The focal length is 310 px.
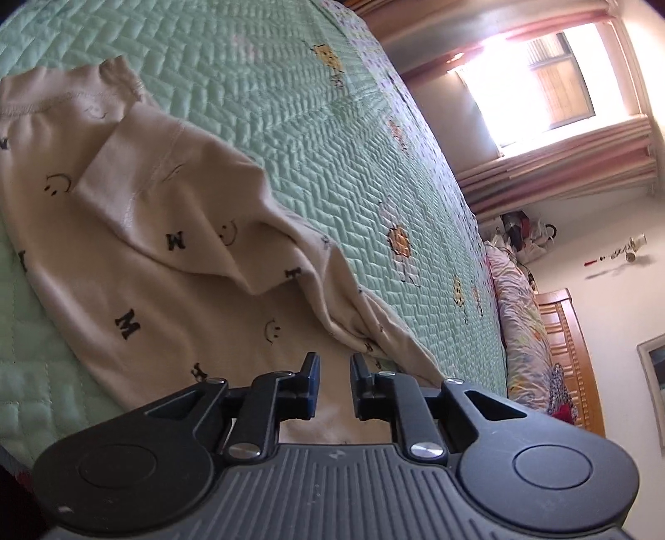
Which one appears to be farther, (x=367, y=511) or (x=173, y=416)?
(x=173, y=416)

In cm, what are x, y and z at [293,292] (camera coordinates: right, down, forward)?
(-2.9, 0.3, 20.7)

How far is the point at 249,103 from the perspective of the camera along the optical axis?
235 millimetres

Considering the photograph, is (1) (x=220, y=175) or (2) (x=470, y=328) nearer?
(1) (x=220, y=175)

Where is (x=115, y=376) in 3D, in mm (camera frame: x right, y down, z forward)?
(-88, 35, 98)

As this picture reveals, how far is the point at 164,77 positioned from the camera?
157mm

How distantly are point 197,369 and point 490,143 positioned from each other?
2.69 meters

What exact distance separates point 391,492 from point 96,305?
123 mm

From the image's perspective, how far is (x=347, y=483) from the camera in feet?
0.17

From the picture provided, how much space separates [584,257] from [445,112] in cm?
168.7

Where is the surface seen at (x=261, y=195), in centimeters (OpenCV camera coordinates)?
(-4.2, -5.2, 16.8)

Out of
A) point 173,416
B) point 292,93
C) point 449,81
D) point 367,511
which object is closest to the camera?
point 367,511

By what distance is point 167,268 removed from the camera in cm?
13.4

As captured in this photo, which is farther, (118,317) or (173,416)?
(118,317)

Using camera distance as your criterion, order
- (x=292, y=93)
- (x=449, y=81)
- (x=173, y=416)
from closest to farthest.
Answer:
(x=173, y=416) < (x=292, y=93) < (x=449, y=81)

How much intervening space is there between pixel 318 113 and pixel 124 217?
315mm

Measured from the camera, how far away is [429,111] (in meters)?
2.07

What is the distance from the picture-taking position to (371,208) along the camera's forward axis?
1.281ft

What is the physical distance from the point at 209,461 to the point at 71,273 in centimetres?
9.8

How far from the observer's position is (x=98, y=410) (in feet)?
0.30

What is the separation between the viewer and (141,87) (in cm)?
13.1

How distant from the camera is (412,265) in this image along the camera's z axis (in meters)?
0.46

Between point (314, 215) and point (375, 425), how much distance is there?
189 mm
